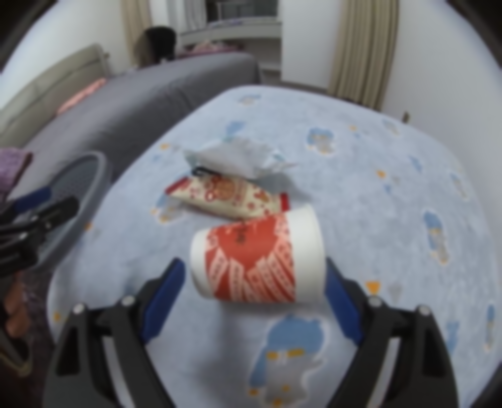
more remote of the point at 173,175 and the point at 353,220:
point at 173,175
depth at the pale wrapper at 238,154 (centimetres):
17
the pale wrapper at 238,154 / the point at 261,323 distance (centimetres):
14
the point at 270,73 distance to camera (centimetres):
203
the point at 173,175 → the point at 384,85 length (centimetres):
191
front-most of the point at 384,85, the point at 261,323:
point at 261,323
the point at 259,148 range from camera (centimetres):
18
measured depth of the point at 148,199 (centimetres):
21
